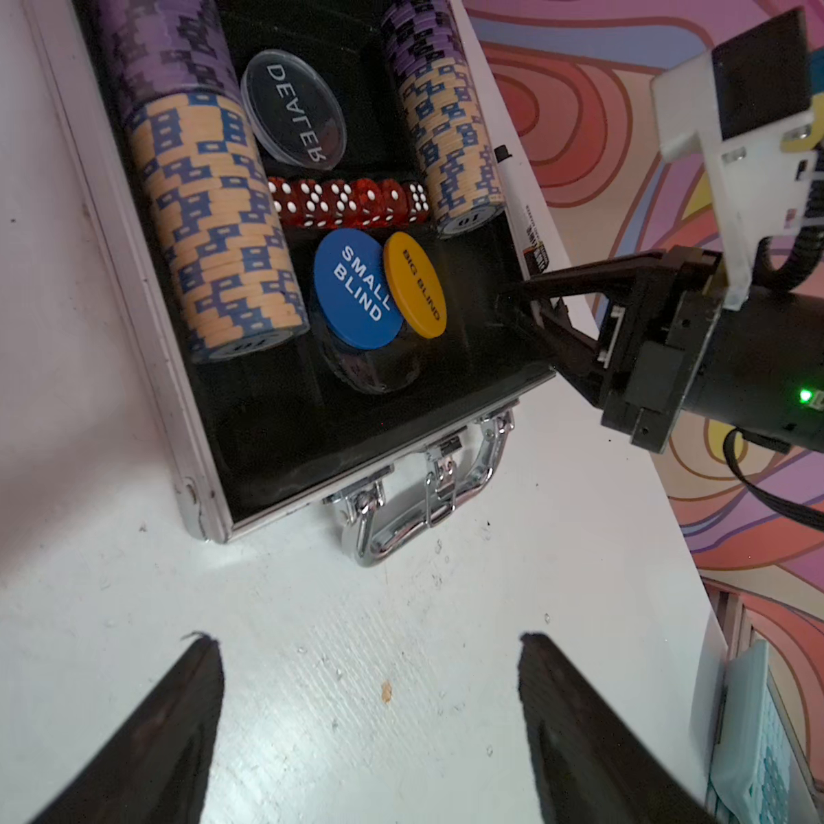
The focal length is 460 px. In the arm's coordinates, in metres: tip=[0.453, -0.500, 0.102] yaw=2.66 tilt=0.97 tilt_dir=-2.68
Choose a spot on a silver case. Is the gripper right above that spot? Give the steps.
Silver case: pixel (158, 358)
Spot straight below the gripper: (210, 618)
Offset right in the picture ≈ -0.030 m
Offset up in the picture ≈ 0.074 m
Picture right, in the arm's axes = (cos(yaw), sin(yaw)) = (cos(2.66), sin(2.66)) = (-0.886, 0.463)
Picture up, in the arm's axes = (-sin(yaw), cos(yaw)) = (-0.463, -0.886)
Move = offset right × picture right + offset up × picture up = -0.030 × (-0.886, 0.463) + 0.074 × (-0.463, -0.886) = (-0.008, -0.079) m
Target = tip + move = (0.453, -0.500) + (-0.008, -0.079) = (0.445, -0.579) m
Length of the move = √((-0.008)² + (-0.079)²) = 0.079 m
Lined up (within 0.02 m)? 0.079 ≥ 0.02, so no
